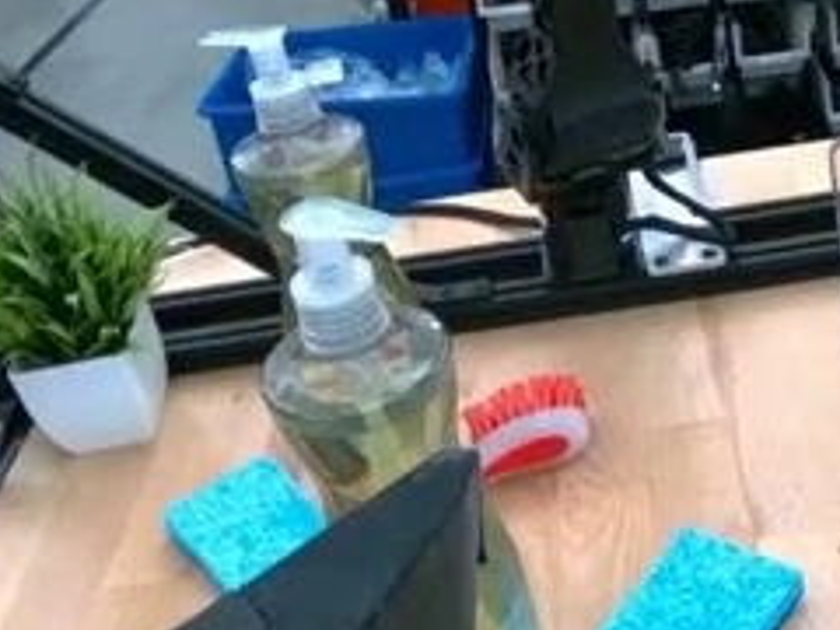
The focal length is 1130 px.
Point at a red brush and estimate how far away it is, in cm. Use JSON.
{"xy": [526, 418], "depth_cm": 59.1}
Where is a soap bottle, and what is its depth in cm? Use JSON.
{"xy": [362, 390], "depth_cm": 35.3}
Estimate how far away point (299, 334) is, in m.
0.357
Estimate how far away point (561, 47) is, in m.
0.606
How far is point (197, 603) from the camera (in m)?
0.551
